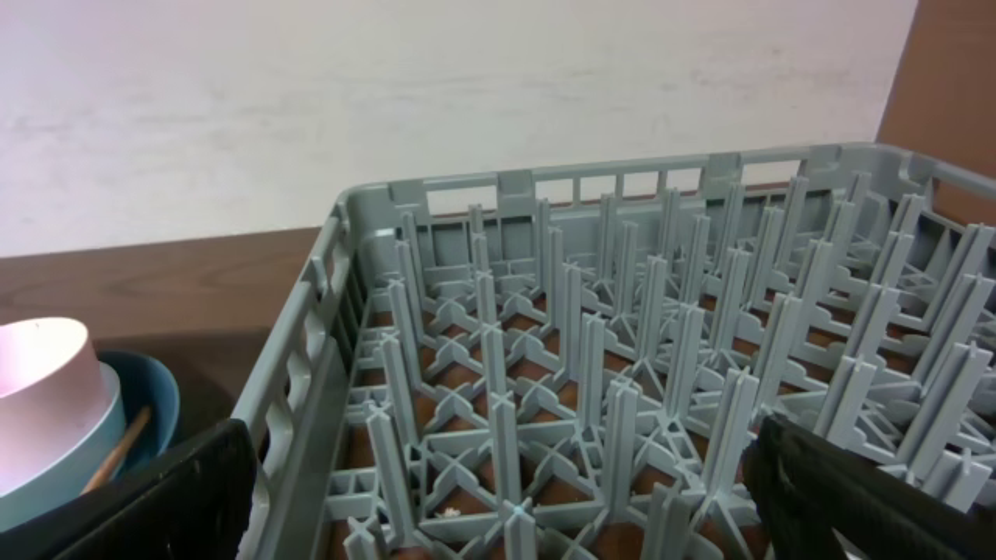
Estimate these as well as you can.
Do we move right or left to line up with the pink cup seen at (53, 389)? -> Left, judging by the image.
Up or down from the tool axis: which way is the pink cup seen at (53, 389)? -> Go down.
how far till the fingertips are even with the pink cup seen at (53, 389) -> About 13.1 centimetres.
